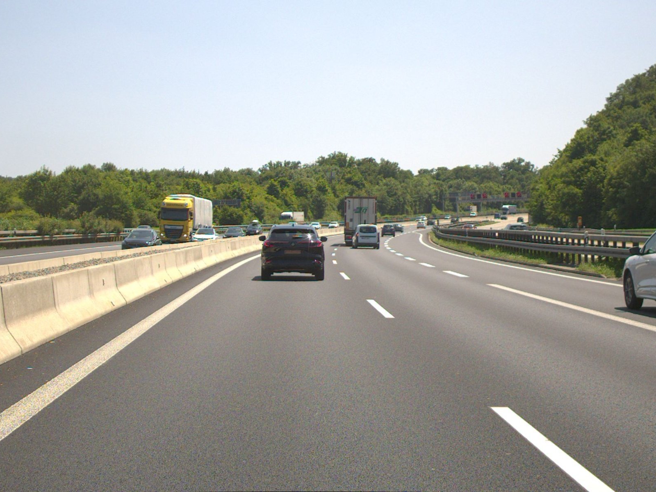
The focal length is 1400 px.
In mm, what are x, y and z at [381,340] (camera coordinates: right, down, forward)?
(729, 1279, 19237)

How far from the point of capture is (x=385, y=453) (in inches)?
381

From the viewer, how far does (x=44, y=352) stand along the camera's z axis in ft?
54.8

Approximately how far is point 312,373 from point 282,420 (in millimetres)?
3408

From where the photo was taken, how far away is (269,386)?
13500 millimetres

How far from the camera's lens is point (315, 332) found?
20497 millimetres

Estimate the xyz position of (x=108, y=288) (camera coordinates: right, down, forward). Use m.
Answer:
(-3.76, 0.71, 23.97)

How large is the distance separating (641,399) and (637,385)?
2.84 feet

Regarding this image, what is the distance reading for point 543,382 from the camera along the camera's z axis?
46.4 ft

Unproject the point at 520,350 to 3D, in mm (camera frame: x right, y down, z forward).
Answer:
(2415, 1308, 17730)

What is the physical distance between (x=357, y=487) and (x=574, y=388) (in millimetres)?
5568

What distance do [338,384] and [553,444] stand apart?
13.4 ft

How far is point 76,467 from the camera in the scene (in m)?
8.97

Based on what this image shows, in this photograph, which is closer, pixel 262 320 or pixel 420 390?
pixel 420 390

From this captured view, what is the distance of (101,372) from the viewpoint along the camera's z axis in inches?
575

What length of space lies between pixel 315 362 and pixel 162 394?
3.38 m

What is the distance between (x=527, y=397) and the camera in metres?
12.8

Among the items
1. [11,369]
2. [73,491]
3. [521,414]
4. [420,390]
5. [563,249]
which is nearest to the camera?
[73,491]

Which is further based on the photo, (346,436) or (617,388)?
(617,388)

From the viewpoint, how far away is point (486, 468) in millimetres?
8933

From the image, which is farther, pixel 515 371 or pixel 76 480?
pixel 515 371

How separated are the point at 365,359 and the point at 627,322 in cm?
874

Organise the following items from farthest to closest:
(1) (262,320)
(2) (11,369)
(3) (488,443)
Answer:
(1) (262,320) → (2) (11,369) → (3) (488,443)
